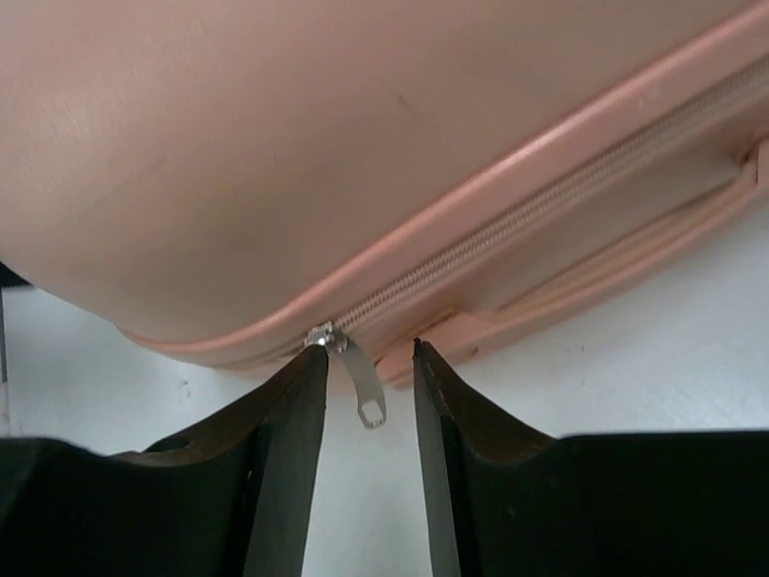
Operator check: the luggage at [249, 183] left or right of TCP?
left
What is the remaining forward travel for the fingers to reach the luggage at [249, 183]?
roughly 0.022 meters
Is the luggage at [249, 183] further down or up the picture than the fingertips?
up
